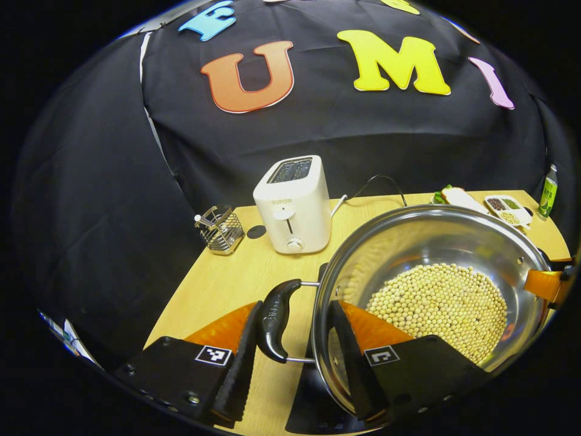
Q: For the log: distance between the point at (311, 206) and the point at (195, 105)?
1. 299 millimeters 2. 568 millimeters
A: 2. 568 millimeters
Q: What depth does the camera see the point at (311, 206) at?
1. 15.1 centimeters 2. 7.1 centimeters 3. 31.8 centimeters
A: 3. 31.8 centimeters
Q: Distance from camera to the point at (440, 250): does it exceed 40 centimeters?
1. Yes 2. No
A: 2. No
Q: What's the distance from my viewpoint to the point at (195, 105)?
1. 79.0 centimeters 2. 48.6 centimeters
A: 2. 48.6 centimeters
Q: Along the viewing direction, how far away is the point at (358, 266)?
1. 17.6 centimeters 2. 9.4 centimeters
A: 1. 17.6 centimeters
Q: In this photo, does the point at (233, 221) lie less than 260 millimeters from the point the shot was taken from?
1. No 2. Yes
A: 1. No
